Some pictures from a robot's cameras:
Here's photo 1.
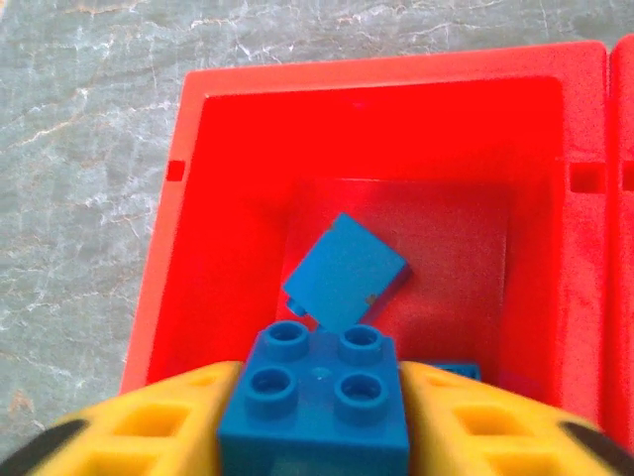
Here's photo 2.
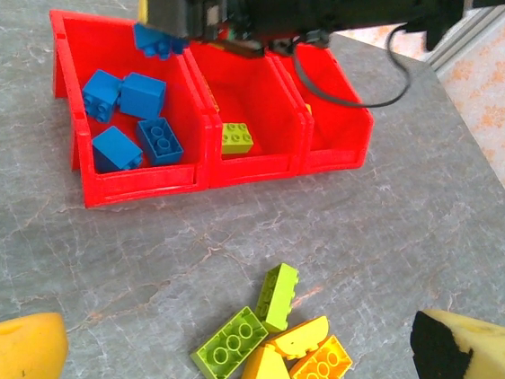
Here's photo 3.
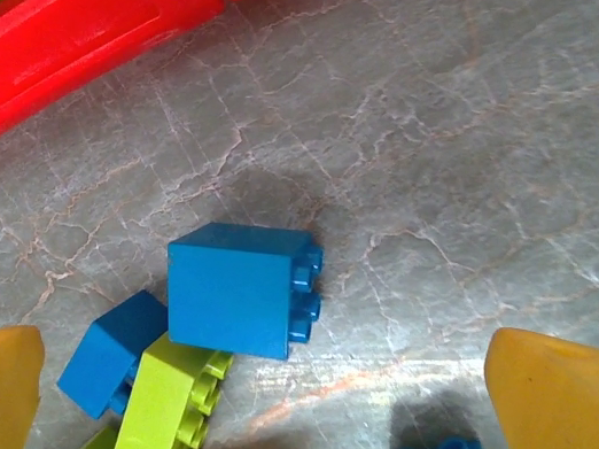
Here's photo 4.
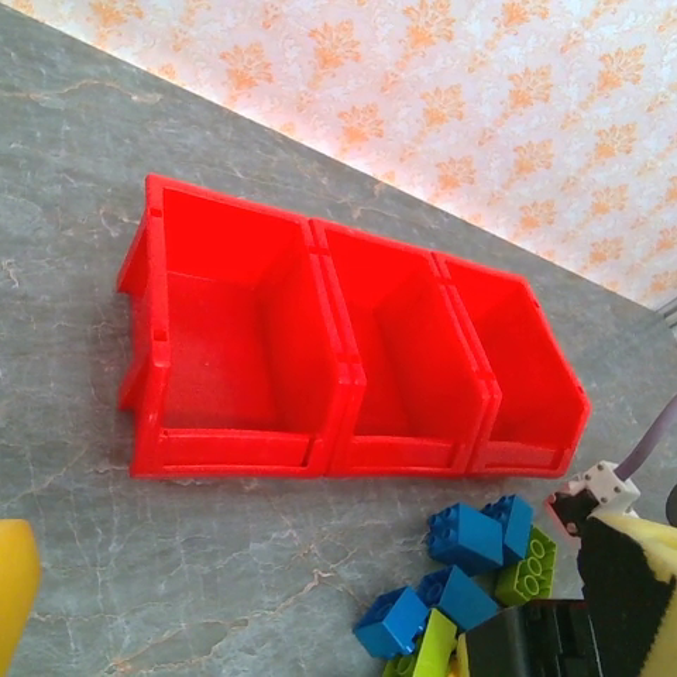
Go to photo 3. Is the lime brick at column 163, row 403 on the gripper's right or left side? Left
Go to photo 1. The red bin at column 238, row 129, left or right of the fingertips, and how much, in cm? Left: 2.9 centimetres
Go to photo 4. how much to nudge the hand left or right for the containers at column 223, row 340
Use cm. Left: 5.9 centimetres
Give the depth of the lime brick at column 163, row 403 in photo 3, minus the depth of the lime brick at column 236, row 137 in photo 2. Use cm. -27.8 centimetres
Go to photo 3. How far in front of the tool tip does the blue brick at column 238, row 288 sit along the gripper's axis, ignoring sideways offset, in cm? Approximately 3.5 centimetres
